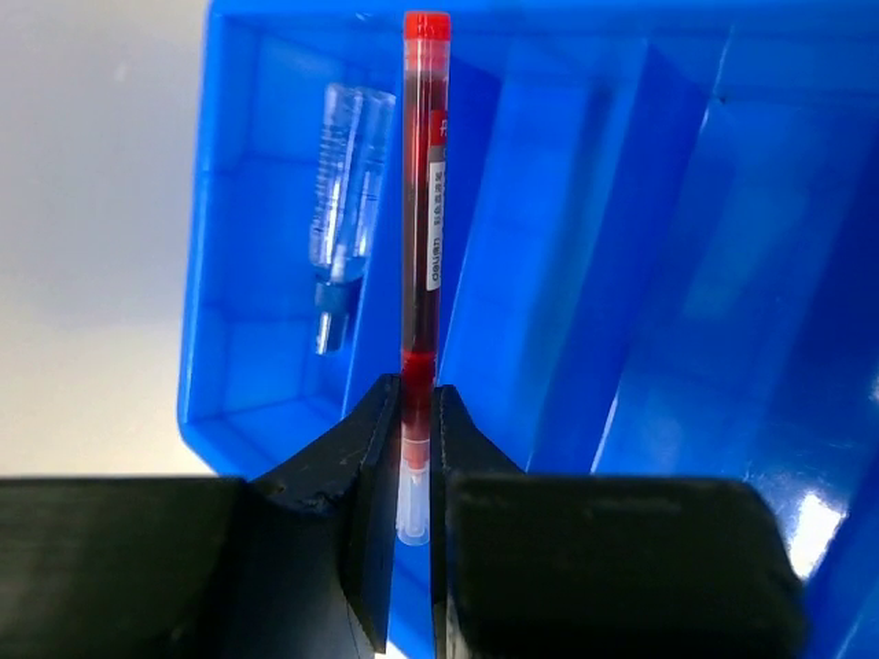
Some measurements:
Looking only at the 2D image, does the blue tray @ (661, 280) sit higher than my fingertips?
Yes

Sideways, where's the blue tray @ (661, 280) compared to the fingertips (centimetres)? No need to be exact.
8 right

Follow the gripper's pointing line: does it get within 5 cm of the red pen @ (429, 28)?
No

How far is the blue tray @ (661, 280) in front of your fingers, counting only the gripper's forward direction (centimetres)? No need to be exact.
5

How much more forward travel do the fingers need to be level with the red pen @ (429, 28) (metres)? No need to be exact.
0.03

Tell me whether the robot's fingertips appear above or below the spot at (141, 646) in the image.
Above

